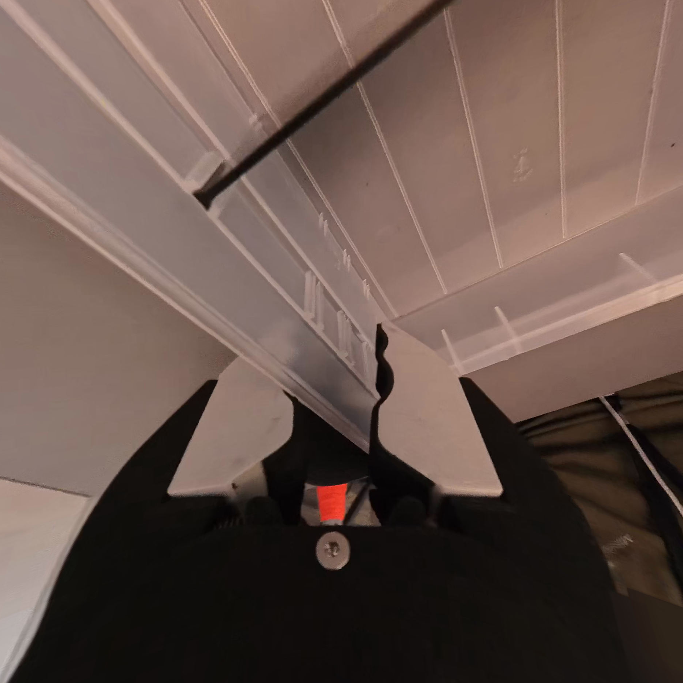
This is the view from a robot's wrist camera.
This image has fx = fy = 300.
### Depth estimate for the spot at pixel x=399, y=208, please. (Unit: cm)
15.0 cm

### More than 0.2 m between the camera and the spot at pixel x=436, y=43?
no

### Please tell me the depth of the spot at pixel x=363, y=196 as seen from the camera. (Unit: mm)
145 mm

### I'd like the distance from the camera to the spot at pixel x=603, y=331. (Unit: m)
0.227 m

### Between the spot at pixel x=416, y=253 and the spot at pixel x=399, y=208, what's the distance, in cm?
2.9 cm

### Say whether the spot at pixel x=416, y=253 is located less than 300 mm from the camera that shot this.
yes

